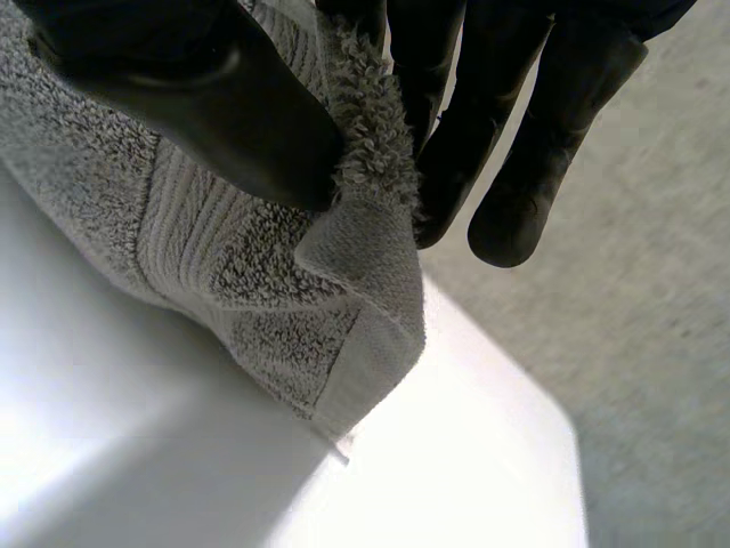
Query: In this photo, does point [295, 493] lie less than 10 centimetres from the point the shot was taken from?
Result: No
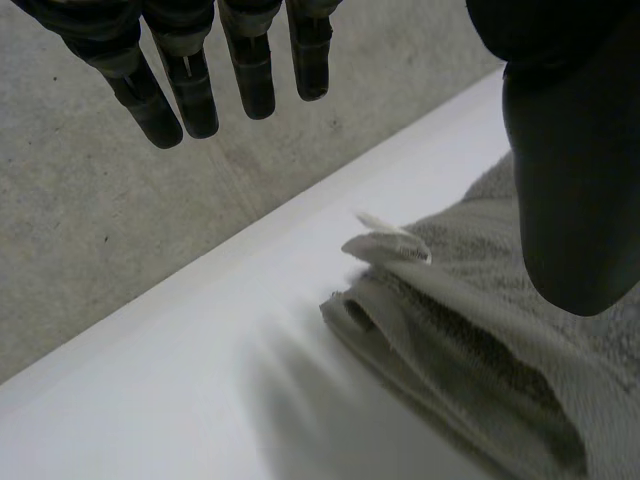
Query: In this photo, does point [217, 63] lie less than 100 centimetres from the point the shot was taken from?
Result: Yes
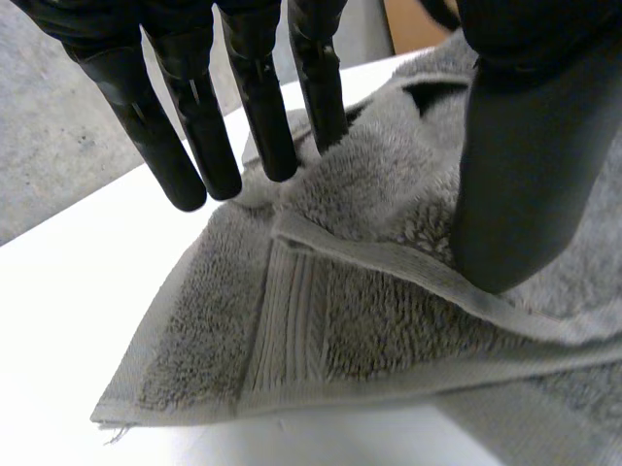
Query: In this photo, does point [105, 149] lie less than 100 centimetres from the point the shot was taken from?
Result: Yes
